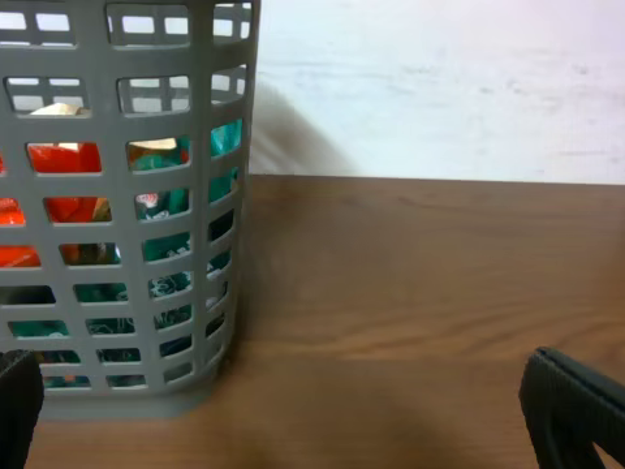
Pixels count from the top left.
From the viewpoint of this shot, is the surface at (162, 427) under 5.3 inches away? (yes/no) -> no
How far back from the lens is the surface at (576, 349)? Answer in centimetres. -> I'd say 35.3 centimetres.
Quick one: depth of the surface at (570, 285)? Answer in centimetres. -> 42.9 centimetres, roughly.
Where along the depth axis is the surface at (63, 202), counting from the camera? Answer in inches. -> Close to 6.7 inches.
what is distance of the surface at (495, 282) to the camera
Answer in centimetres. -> Around 42.8 centimetres.
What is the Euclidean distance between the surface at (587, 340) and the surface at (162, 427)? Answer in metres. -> I'd say 0.342 metres.
